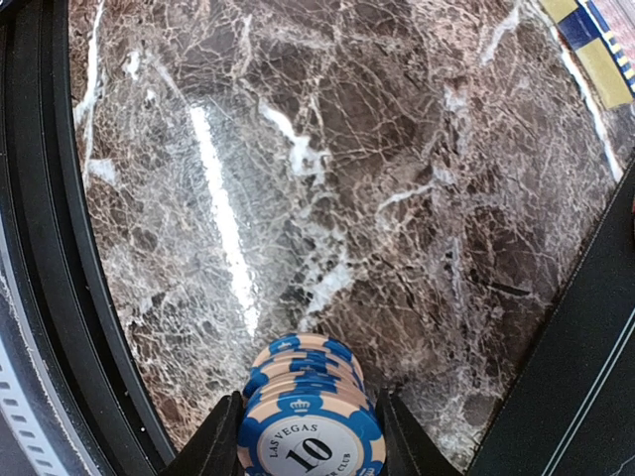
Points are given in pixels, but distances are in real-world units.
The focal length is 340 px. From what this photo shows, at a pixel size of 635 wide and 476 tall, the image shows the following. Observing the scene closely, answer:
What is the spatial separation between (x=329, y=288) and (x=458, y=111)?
0.07 metres

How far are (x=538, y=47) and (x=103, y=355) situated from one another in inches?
8.25

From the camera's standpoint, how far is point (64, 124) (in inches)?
4.27

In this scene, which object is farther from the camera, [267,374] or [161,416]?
[161,416]

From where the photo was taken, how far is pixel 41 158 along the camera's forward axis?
0.361 feet

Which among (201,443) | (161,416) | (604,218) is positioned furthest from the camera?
(161,416)

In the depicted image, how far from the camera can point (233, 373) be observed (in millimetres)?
114

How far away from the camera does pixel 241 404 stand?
0.09 m

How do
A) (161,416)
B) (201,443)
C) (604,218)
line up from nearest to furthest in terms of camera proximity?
(201,443), (604,218), (161,416)

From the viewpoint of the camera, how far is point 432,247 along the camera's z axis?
10.4cm

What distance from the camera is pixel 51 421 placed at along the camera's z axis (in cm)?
12.4

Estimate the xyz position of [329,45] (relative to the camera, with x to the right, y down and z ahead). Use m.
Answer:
(0.007, -0.063, 0.099)

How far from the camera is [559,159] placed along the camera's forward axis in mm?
97

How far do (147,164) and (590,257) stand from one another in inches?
6.52

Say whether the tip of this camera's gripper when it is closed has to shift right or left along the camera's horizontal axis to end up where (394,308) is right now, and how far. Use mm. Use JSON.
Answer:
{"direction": "right", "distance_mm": 28}

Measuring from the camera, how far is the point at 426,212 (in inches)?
4.05

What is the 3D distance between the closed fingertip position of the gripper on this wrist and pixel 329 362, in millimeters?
16

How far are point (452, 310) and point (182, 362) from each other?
9.9 centimetres

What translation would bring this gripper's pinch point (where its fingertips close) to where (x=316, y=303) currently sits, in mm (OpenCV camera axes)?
(2, -31, 15)

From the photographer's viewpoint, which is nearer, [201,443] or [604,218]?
[201,443]

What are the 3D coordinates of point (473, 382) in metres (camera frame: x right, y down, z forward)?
(0.061, 0.053, 0.108)

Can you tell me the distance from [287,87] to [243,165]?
1.13 inches

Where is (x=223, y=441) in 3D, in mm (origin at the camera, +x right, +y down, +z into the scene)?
(-20, 49, 70)

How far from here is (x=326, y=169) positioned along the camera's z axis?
10.4cm

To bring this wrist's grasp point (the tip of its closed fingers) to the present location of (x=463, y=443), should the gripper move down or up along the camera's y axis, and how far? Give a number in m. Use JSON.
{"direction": "down", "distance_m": 0.032}

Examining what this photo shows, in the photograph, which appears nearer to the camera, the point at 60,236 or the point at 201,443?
the point at 201,443

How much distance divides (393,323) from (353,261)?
0.03 m
